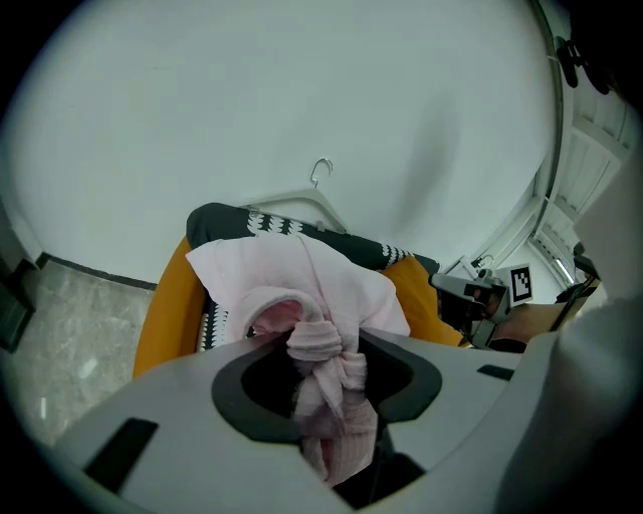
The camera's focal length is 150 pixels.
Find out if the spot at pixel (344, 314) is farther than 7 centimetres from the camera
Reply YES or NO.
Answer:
YES
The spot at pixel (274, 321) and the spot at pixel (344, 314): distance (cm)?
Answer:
Close to 5.1 centimetres.
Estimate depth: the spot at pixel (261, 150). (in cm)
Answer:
Looks like 33.8 centimetres.
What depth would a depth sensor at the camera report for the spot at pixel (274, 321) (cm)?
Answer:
Estimated at 10.3 centimetres.
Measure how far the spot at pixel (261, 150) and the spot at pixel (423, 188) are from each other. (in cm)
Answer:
Around 63.0 centimetres.
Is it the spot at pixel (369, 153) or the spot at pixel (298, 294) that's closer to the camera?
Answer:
Pretty sure it's the spot at pixel (298, 294).
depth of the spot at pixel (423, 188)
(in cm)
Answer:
The spot at pixel (423, 188) sits about 54.8 centimetres away.
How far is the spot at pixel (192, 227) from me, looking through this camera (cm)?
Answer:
The camera is 36.7 centimetres from the spot at pixel (192, 227).
